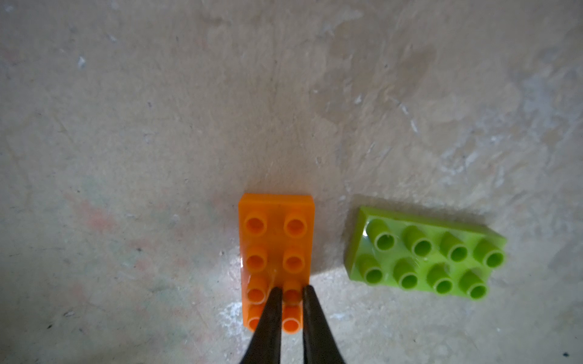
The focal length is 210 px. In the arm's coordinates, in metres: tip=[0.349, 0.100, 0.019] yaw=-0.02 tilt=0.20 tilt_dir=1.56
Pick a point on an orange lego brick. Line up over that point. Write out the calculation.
Orange lego brick: pixel (276, 217)
Going straight down, the gripper lands at: (291, 297)
Gap right in the picture ≈ -0.006 m
Gap up in the picture ≈ 0.038 m
Picture right, in the arm's axes = (cos(yaw), sin(yaw)) = (cos(-0.02), sin(-0.02)) = (1.000, -0.020)
Picture up, in the arm's axes = (-sin(yaw), cos(yaw)) = (0.020, 1.000)
Move = gap right * picture right + gap up * picture up = -0.006 * (1.000, -0.020) + 0.038 * (0.020, 1.000) = (-0.005, 0.038) m
Target = tip + move = (0.349, 0.100) + (-0.005, 0.038) = (0.344, 0.138) m
Distance to move = sqrt((-0.005)^2 + 0.038^2) = 0.038 m
Lined up already (within 0.02 m)? 0.038 >= 0.02, so no
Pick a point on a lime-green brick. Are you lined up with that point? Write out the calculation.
Lime-green brick: pixel (410, 252)
Going straight down, the gripper lands at: (291, 297)
Gap right in the picture ≈ 0.053 m
Gap up in the picture ≈ 0.022 m
Picture right, in the arm's axes = (cos(yaw), sin(yaw)) = (cos(-0.02), sin(-0.02)) = (1.000, -0.020)
Picture up, in the arm's axes = (-sin(yaw), cos(yaw)) = (0.020, 1.000)
Move = gap right * picture right + gap up * picture up = 0.053 * (1.000, -0.020) + 0.022 * (0.020, 1.000) = (0.053, 0.021) m
Target = tip + move = (0.349, 0.100) + (0.053, 0.021) = (0.402, 0.121) m
Distance to move = sqrt(0.053^2 + 0.021^2) = 0.057 m
Lined up (within 0.02 m)? 0.057 >= 0.02, so no
